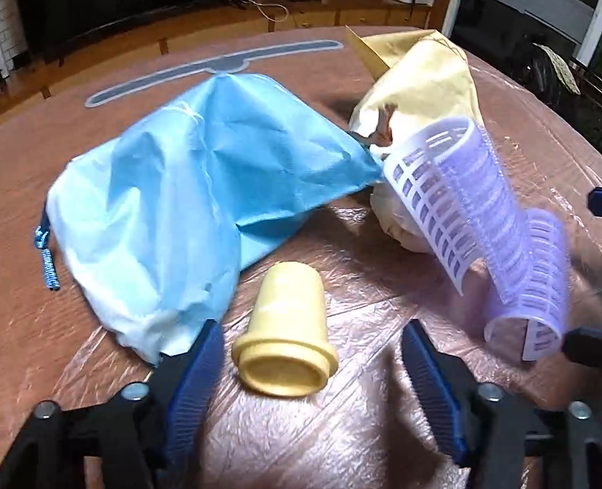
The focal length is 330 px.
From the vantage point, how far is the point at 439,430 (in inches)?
2.74

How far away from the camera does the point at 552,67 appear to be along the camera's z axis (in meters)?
1.10

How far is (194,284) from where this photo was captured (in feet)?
0.34

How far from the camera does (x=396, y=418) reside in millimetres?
102

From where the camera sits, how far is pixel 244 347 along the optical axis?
96 mm

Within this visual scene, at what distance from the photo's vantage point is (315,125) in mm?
120

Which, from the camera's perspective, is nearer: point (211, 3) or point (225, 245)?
point (225, 245)

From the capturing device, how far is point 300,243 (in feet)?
0.48

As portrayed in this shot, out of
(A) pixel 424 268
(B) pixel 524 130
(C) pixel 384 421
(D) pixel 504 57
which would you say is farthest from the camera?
(D) pixel 504 57

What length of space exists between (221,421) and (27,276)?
121 millimetres

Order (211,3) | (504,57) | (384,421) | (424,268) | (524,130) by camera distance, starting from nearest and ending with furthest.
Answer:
(384,421) < (424,268) < (524,130) < (211,3) < (504,57)

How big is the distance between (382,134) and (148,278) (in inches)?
4.39

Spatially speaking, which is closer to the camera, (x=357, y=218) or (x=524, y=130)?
(x=357, y=218)

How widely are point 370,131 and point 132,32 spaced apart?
1567mm

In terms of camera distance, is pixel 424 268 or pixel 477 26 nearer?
pixel 424 268

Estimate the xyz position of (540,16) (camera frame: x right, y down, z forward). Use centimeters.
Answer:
(216.0, -210.2, 186.0)

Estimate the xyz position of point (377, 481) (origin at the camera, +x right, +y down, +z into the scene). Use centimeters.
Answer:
(2.5, 7.9, 8.8)

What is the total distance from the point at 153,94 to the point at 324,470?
10.16 inches

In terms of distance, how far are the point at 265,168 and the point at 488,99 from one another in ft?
0.88

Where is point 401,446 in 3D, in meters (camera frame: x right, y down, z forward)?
(0.034, 0.070, 0.096)

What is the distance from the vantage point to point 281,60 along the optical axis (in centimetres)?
26.1

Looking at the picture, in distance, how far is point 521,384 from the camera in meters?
0.11

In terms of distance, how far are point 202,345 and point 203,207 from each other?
0.04 metres
